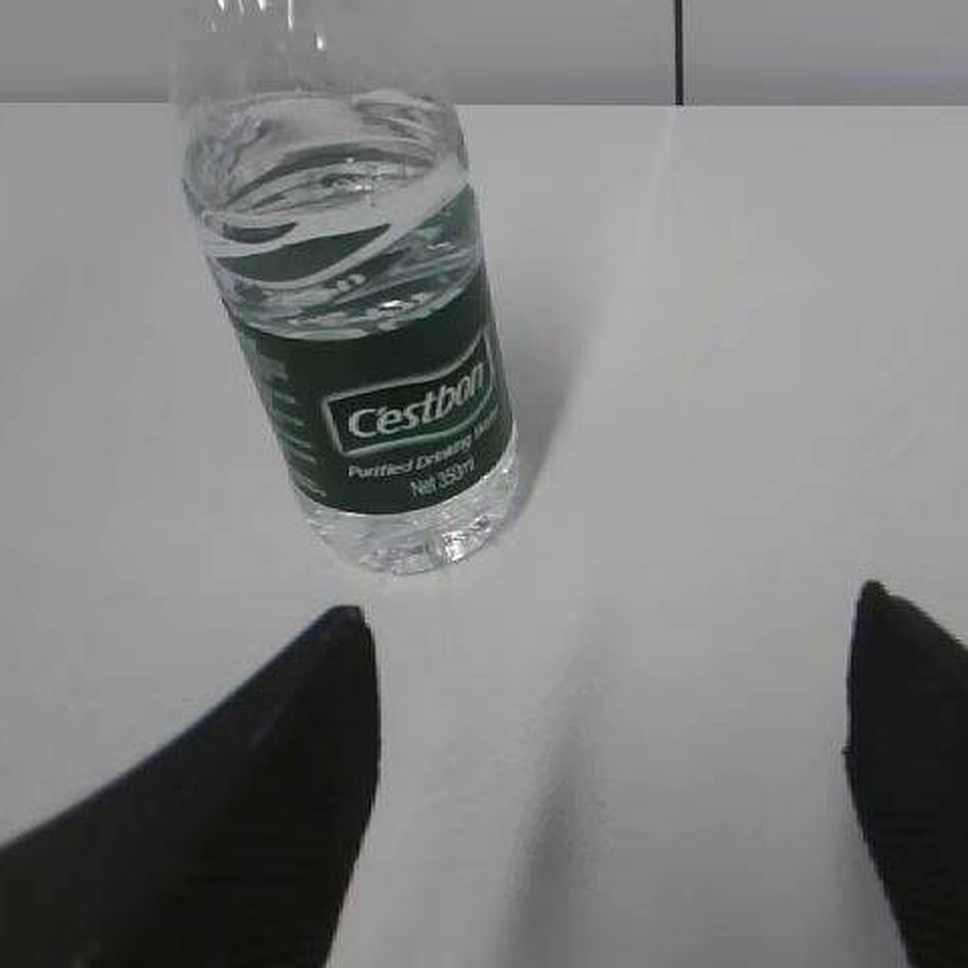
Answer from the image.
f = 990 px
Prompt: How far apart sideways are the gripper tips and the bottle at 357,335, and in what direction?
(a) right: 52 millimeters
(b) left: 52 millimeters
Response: b

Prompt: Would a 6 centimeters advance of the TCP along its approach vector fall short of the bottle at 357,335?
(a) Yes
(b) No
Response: a

